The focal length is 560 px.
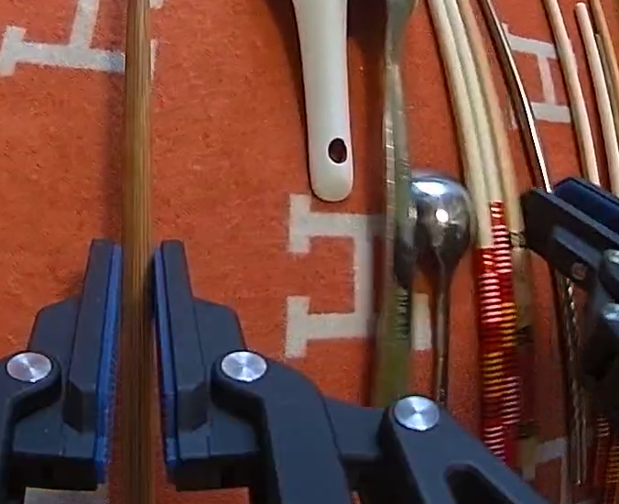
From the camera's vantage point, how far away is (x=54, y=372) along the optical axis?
0.254ft

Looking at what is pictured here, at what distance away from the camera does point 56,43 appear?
0.462ft

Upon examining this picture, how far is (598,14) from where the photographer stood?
0.738ft

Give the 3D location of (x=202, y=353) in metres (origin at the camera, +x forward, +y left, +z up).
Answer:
(0.090, 0.016, -0.017)

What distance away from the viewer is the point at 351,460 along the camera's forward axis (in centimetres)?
8.0

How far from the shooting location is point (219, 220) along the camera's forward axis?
0.151m

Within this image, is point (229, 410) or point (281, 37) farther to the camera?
point (281, 37)

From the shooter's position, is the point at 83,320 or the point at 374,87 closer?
the point at 83,320

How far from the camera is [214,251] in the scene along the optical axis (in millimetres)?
149

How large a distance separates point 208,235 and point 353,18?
8.8 centimetres

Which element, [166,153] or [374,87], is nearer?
[166,153]

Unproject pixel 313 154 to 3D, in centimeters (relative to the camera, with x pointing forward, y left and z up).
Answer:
(16.0, -0.1, 2.8)

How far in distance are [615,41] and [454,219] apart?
148mm

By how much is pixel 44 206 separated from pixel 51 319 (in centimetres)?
5.4

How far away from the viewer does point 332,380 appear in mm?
156

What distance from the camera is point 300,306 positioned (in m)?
0.156

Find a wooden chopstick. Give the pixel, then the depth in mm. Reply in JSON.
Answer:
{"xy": [139, 76], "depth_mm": 140}

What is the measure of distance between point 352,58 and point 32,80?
100mm
